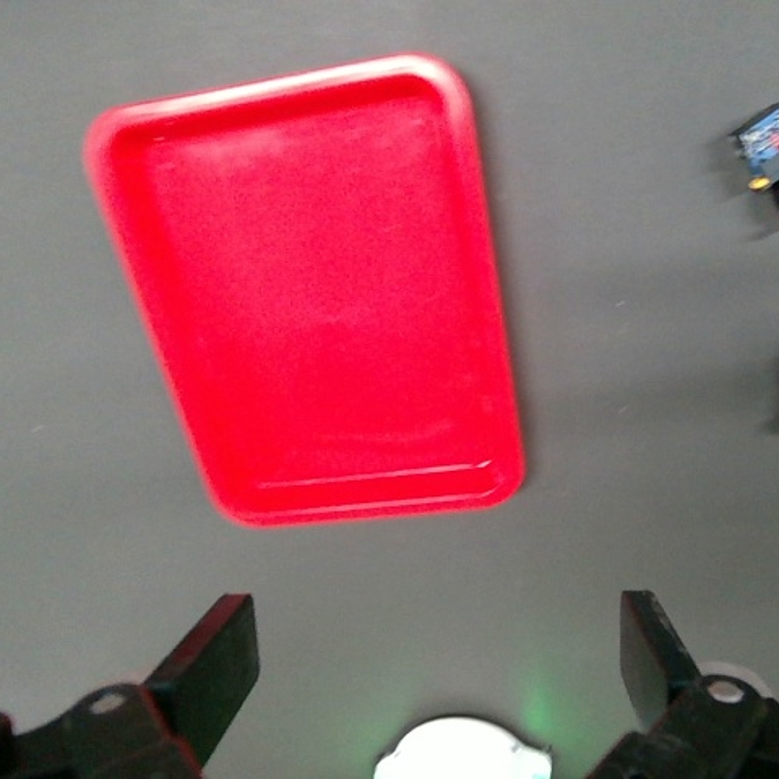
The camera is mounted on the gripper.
Find the true width of the tray seen at (x=314, y=291). Round it.
approx. 27 centimeters

Work out how far the tray seen at (x=314, y=291) is from the camera's viewpoint. Round it.
approx. 48 centimeters

